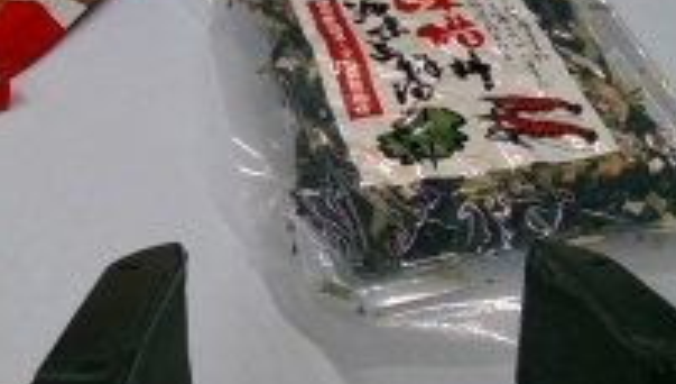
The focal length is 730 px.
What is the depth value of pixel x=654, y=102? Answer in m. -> 0.298 m
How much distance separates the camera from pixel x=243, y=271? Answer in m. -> 0.251 m
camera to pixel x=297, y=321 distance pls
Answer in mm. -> 239 mm
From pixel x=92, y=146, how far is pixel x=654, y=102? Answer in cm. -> 22.2 cm
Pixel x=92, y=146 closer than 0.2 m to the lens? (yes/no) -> no
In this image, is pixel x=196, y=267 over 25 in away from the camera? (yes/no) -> no
